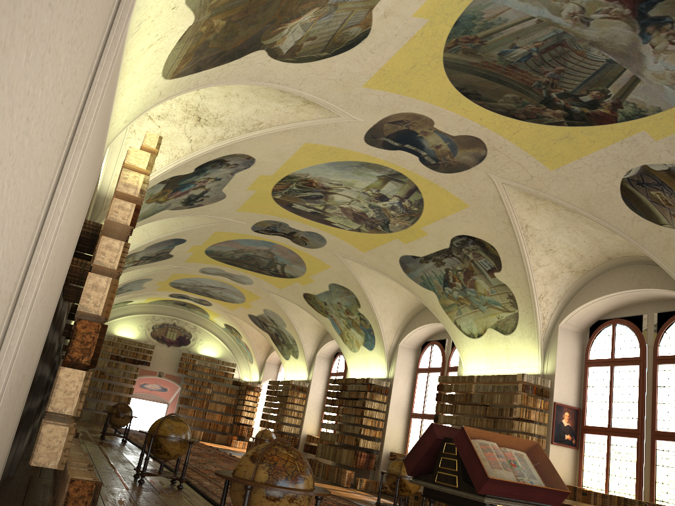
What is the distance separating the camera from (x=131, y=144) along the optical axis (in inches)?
423

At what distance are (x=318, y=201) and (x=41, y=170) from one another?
13.1 metres

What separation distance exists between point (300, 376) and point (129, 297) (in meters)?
10.5

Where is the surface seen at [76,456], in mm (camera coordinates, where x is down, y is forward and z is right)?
(2983, 9097, -4058)

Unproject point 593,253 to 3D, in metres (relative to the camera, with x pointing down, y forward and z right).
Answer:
(-0.26, 13.60, 5.96)

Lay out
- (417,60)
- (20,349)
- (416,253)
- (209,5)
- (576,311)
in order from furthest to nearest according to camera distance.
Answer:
1. (416,253)
2. (576,311)
3. (417,60)
4. (209,5)
5. (20,349)

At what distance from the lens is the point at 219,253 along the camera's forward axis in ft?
72.8

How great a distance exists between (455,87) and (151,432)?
8.91 m

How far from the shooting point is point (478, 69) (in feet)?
30.4

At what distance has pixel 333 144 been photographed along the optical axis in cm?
1223

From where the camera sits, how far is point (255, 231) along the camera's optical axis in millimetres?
19017

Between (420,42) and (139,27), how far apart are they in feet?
16.5

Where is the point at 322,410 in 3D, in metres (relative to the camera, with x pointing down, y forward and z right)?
(7.08, 28.43, -0.72)

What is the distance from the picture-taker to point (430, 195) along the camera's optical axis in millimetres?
13854

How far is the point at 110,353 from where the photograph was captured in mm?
34090

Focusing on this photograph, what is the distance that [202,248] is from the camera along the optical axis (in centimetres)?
2138

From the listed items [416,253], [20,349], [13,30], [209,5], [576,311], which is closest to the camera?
[13,30]

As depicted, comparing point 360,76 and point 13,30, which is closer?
point 13,30

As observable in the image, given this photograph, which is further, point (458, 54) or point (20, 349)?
point (458, 54)

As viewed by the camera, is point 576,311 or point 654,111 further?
point 576,311

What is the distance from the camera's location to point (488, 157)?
11744 millimetres

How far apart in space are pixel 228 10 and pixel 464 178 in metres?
7.70

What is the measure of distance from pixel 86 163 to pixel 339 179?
10.2 m
